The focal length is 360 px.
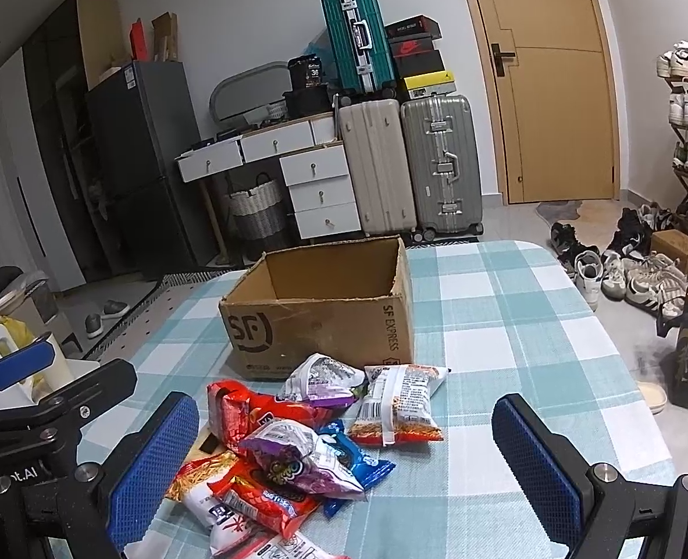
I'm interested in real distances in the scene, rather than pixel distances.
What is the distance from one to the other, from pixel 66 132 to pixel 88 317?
146.3 cm

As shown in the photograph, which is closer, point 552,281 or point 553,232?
point 552,281

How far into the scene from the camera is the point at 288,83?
209.1 centimetres

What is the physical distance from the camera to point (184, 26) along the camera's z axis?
2.011 m

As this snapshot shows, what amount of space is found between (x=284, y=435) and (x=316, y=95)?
205.7cm

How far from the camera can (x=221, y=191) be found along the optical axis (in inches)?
93.93

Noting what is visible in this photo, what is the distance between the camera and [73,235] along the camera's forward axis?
2.488 meters

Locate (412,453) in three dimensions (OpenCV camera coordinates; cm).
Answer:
(6.1, 15.4, 28.8)

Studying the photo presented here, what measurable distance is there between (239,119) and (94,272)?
6.146 ft

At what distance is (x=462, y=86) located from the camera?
2098 mm

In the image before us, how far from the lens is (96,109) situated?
1.867 meters

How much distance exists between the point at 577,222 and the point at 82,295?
3.943m

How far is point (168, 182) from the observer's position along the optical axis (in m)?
2.089

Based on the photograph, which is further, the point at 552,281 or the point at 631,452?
the point at 552,281

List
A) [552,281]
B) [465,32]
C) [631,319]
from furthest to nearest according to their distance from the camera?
1. [465,32]
2. [631,319]
3. [552,281]

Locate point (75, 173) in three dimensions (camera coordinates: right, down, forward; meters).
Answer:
(-2.129, -0.879, 2.171)

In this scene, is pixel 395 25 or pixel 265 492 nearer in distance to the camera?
pixel 265 492

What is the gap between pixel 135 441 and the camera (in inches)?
2.88

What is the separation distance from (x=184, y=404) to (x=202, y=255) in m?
2.509

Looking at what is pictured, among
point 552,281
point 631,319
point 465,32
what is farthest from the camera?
point 465,32

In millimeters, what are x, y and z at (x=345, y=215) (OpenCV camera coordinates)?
(7, -392, 2173)

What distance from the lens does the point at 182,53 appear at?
2.121 meters

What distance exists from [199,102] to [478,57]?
2011mm
